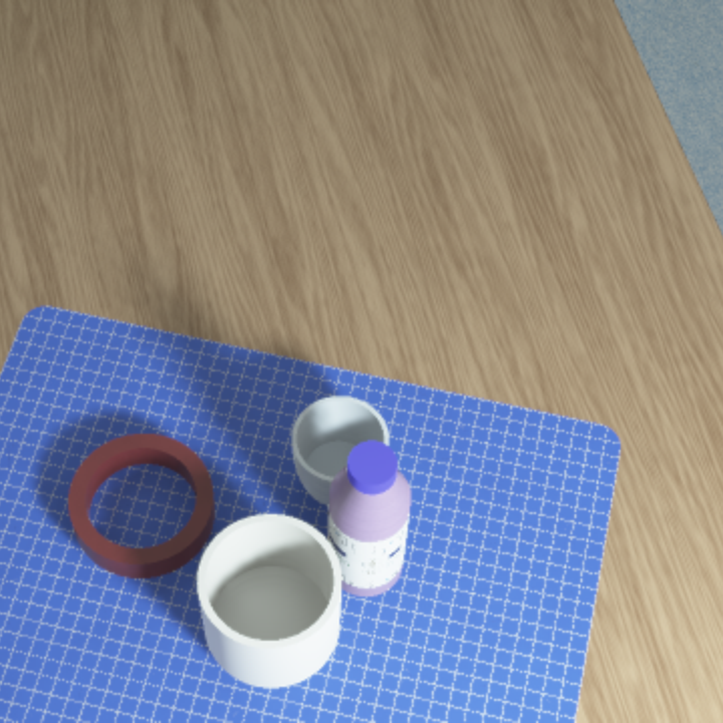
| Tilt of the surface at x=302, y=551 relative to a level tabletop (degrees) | 90 |
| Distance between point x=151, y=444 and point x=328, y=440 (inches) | 4.9 |
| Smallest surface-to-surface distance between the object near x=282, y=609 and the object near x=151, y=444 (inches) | 1.0 |
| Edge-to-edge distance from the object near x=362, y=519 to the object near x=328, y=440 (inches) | 0.4 |
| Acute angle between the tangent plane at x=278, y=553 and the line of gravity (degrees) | 0 |
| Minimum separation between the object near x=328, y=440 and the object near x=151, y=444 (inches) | 2.3 |
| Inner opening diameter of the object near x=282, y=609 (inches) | 3.2 |
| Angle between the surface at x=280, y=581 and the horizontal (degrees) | 0 |
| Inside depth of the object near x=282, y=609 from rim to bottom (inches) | 2.8 |
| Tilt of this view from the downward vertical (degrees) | 31 |
